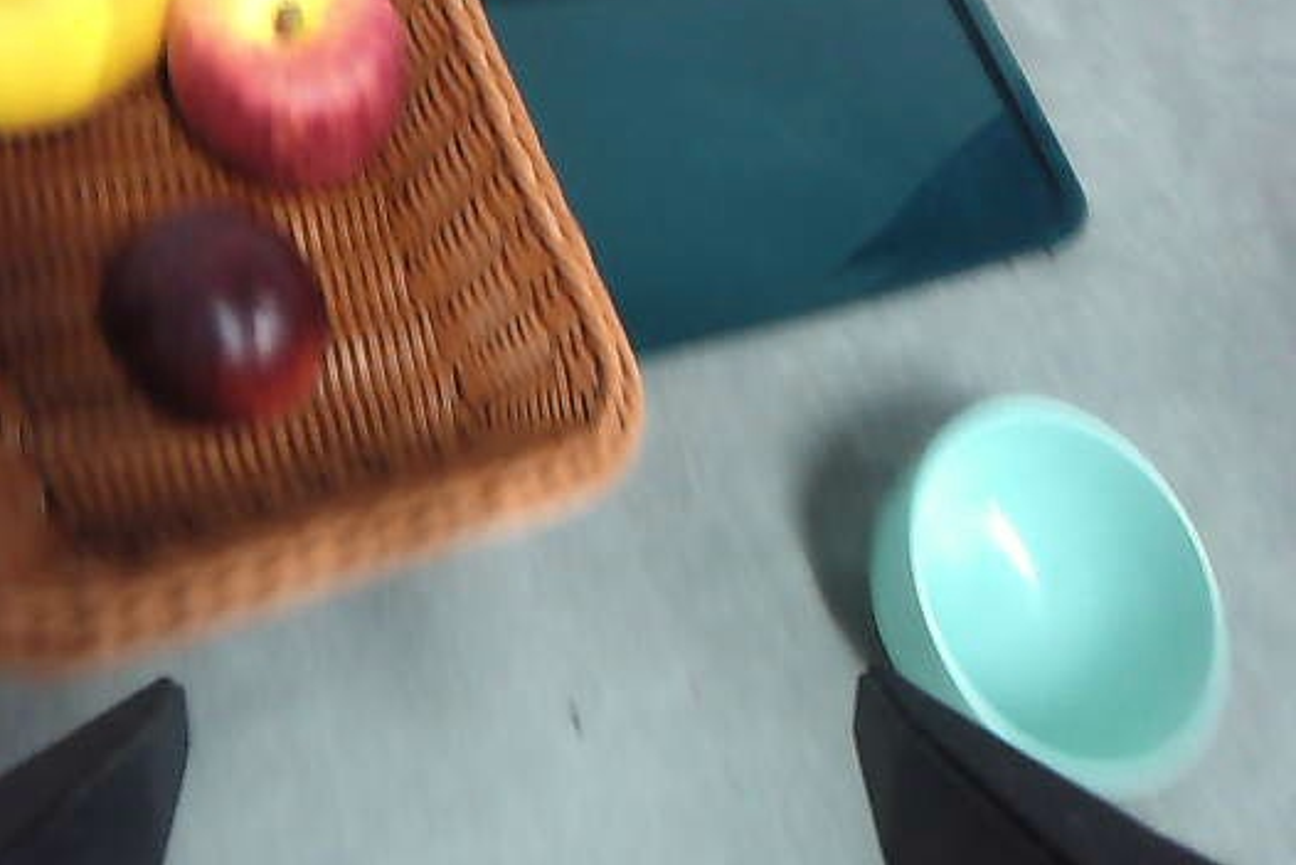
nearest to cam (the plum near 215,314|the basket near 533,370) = plum
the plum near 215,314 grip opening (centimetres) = 5.4
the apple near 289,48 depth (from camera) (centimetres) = 31.3
